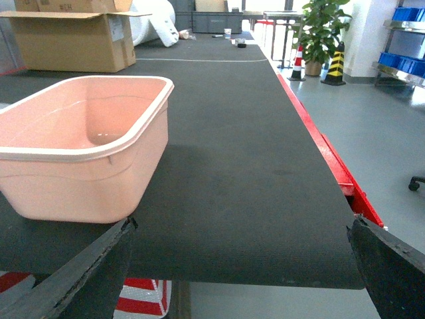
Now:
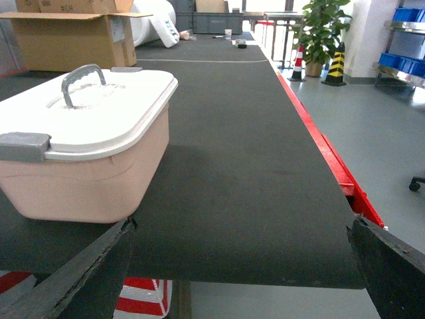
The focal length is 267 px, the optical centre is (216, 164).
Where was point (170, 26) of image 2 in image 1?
[170, 26]
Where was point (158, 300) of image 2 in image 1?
[157, 299]
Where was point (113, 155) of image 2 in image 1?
[112, 155]
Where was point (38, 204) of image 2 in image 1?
[36, 204]
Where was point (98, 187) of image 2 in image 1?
[96, 187]
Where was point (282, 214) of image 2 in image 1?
[281, 214]
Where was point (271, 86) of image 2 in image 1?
[270, 85]
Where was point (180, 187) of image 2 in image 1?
[180, 187]
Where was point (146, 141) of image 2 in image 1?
[145, 140]
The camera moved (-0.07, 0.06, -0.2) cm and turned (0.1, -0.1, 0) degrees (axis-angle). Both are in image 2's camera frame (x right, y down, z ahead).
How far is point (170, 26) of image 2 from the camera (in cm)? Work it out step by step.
In image 1: (170, 26)
Lens distortion: small
With the camera's turn undone = (170, 26) rotated by (-0.1, 0.1, 0) degrees = (171, 27)
Disparity in x = 171 − 170 = 1 px, too small to triangulate
Depth by eye ≈ 207.6 cm
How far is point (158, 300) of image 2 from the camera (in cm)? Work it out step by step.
In image 1: (157, 299)
Lens distortion: small
With the camera's turn undone = (157, 299) rotated by (-0.1, 0.1, 0) degrees = (157, 300)
Disparity in x = 157 − 158 = -1 px, too small to triangulate
Depth by eye ≈ 92.3 cm
